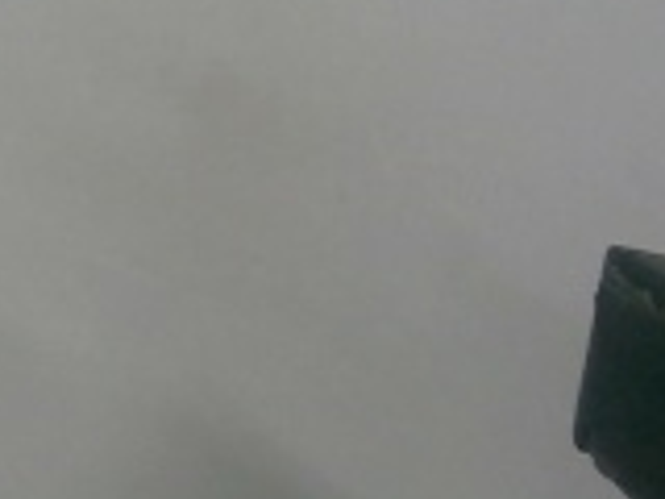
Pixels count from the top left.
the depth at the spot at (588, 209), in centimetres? I'd say 18.6 cm.
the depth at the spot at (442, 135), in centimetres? I'd say 18.9 cm.
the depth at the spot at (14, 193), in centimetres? I'd say 16.3 cm.
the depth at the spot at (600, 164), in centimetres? I'd say 19.2 cm.
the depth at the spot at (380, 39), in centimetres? I'd say 20.1 cm.
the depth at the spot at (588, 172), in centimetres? I'd say 19.1 cm.
